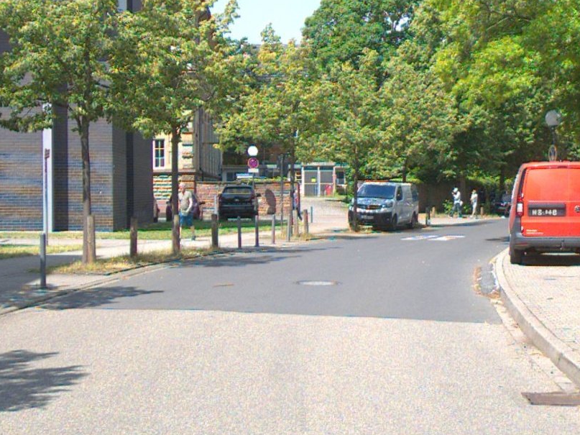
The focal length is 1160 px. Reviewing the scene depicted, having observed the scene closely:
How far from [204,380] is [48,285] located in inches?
375

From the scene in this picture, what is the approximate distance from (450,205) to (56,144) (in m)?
34.1

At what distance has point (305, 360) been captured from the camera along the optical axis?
10.4 meters

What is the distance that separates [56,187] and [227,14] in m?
15.6

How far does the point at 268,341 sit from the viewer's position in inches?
454

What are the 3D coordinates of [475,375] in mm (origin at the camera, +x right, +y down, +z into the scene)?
(1558, 1266, 9736)

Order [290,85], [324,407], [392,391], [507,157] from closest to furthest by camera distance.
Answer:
1. [324,407]
2. [392,391]
3. [290,85]
4. [507,157]

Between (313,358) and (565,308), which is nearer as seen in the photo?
(313,358)

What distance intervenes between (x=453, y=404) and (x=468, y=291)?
840 cm

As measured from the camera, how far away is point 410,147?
5067 cm

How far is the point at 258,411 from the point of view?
8171 mm

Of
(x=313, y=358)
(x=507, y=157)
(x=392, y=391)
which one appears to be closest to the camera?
(x=392, y=391)

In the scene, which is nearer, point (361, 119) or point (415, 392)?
point (415, 392)

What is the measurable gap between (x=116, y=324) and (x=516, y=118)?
60.6 meters

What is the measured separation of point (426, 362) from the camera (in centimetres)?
1030

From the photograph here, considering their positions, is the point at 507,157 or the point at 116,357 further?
the point at 507,157

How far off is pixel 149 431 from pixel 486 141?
6220cm

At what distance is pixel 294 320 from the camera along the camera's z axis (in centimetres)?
1348

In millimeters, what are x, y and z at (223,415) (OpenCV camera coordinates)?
(-445, 1282, 7924)

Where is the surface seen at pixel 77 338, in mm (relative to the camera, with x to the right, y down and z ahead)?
(-2211, 1194, 12153)

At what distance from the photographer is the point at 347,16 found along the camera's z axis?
77.9 m

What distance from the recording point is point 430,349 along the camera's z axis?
11.0 metres

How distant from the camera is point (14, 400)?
8628mm
